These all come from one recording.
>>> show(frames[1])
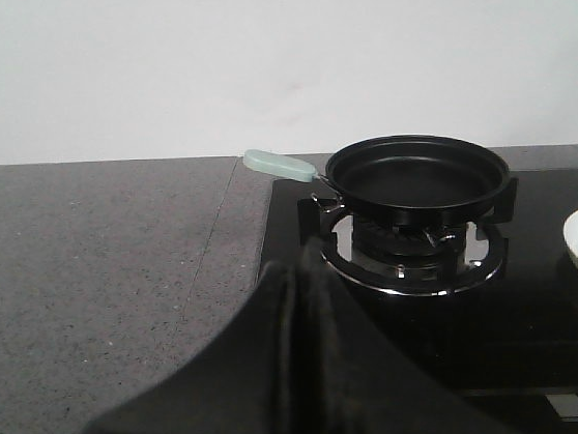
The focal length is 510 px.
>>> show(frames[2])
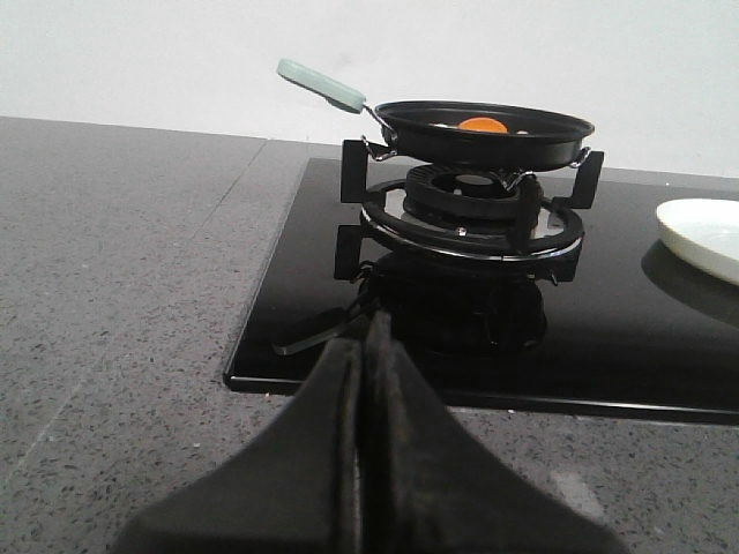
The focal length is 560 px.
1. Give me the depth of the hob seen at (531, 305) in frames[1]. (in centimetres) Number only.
42.5
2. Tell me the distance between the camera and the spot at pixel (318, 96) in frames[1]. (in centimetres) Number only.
72.3
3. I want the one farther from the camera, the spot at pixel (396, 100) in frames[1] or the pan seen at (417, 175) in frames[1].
spot at pixel (396, 100) in frames[1]
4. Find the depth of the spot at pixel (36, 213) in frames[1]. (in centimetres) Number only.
63.7
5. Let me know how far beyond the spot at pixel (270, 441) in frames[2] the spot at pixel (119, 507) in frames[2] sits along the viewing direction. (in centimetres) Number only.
11.0
